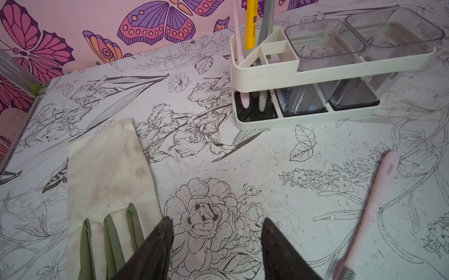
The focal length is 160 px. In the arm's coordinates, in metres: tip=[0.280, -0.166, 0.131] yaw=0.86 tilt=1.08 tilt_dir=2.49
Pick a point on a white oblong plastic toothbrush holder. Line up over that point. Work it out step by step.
White oblong plastic toothbrush holder: pixel (327, 70)
Where the gripper would land: (228, 239)
Error right in the image ≈ 0.127 m
Error up in the image ≈ 0.147 m
Image right, in the arm's axes = (cos(yaw), sin(yaw)) = (cos(0.86), sin(0.86)) = (0.652, 0.758)
Image up, in the arm's axes = (-sin(yaw), cos(yaw)) = (-0.758, 0.652)
Move = error right × image right + error up × image up = 0.127 × (0.652, 0.758) + 0.147 × (-0.758, 0.652) = (-0.029, 0.192) m
New position = tip + move = (0.280, -0.166) + (-0.029, 0.192) = (0.251, 0.026) m
Distance to move = √((-0.029)² + 0.192²) = 0.194 m
Lined up already (within 0.02 m)? 0.194 ≥ 0.02, so no
